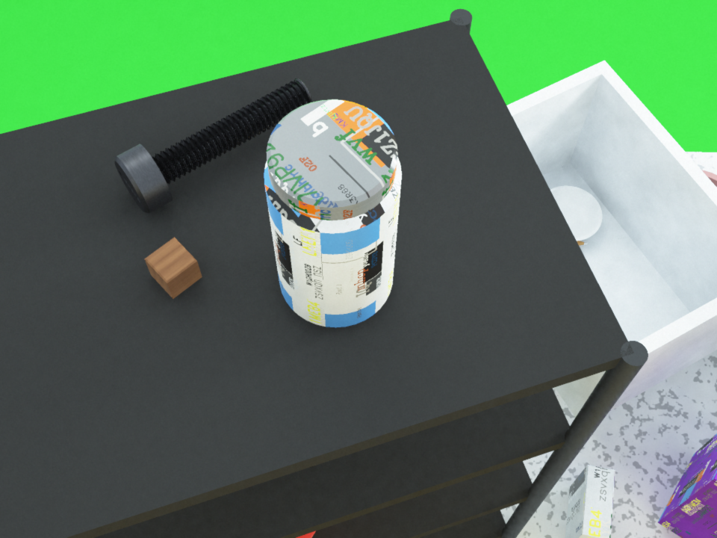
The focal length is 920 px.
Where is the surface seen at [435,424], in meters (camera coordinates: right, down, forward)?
(0.042, 0.085, 0.504)

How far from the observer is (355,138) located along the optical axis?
1.378 ft

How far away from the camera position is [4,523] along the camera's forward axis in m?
0.465

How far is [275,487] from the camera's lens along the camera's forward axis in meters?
0.628

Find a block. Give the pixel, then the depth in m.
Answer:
[173,267], 0.511 m

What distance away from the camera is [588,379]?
3.002ft

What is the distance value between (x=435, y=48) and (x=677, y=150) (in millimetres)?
434

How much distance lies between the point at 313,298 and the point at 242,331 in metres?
0.056

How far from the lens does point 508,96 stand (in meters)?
2.230

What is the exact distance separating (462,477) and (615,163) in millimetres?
537

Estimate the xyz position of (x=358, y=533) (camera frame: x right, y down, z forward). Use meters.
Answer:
(0.000, 0.220, 0.764)

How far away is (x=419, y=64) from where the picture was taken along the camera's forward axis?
0.608 meters

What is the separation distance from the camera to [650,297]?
1053 mm

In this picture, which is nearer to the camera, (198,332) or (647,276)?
(198,332)

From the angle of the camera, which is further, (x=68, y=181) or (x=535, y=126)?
(x=535, y=126)

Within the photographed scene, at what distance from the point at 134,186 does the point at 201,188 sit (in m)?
0.050

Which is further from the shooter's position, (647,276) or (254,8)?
(254,8)

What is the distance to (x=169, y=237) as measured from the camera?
1.785 ft
